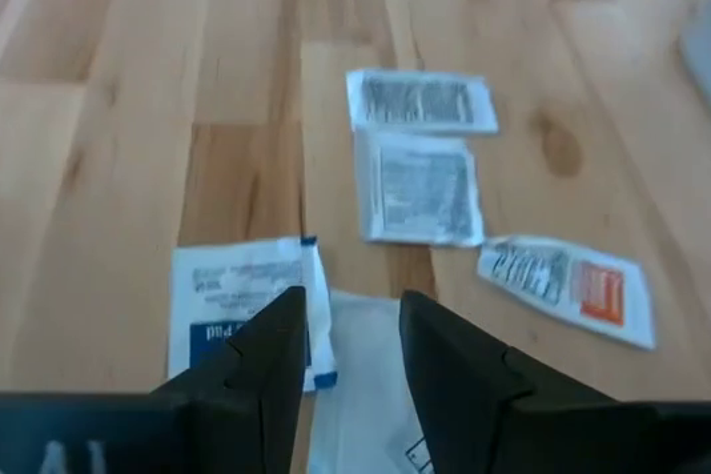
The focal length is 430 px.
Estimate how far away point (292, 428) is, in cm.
8.2
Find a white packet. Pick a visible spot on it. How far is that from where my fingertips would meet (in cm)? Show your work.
Where the fingertips would meet: at (363, 313), depth ≈ 11.0 cm
White packet: at (583, 285), depth ≈ 15.3 cm
Forward = object depth - fingertip depth = 15.3 - 11.0 = 4.3 cm
Right of the fingertips ≈ 8.3 cm
Down from the fingertips ≈ -0.2 cm
Distance = √(forward² + right² + down²) = √(4.3² + 8.3² + (-0.2)²) = 9.3 cm
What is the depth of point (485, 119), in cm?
18.8
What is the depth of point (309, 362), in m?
0.130
